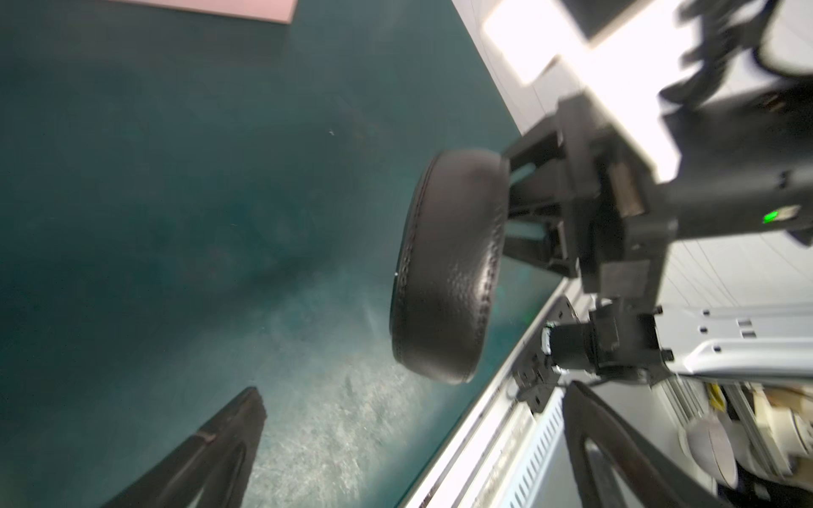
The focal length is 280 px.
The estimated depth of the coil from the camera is 108 millimetres.
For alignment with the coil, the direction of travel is right.
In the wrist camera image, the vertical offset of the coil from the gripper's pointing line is 34 millimetres up.
